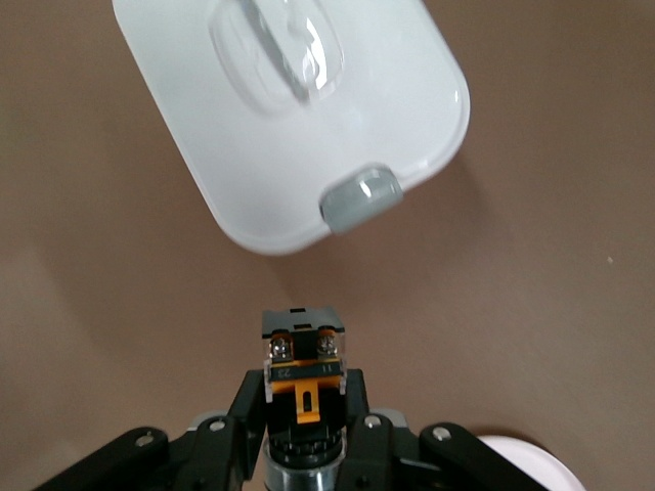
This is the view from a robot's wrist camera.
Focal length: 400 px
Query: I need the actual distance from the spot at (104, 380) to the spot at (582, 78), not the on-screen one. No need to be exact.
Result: Roughly 69 cm in a straight line.
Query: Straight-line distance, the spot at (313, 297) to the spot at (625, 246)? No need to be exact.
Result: 35 cm
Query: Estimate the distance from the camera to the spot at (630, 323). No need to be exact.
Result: 42 cm.
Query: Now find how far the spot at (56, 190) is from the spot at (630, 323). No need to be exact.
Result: Close to 73 cm.
